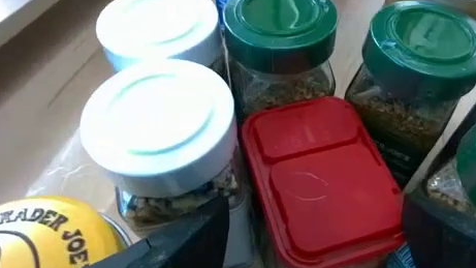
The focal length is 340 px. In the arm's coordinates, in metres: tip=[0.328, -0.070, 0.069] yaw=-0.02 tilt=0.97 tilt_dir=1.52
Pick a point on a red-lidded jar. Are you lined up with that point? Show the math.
Red-lidded jar: at (321, 187)
Going straight down, the gripper lands at: (312, 211)
Error right in the picture ≈ 0.004 m
Error up in the picture ≈ 0.007 m
Picture right, in the arm's axes = (cos(yaw), sin(yaw)) = (cos(-0.02), sin(-0.02)) = (1.000, -0.020)
Picture up, in the arm's axes = (-sin(yaw), cos(yaw)) = (0.020, 1.000)
Move = error right × picture right + error up × picture up = 0.004 × (1.000, -0.020) + 0.007 × (0.020, 1.000) = (0.004, 0.007) m
Goal = tip + move = (0.328, -0.070) + (0.004, 0.007) = (0.332, -0.063) m
Length of the move = √(0.004² + 0.007²) = 0.008 m
Lined up (within 0.02 m)? 0.008 < 0.02, so yes
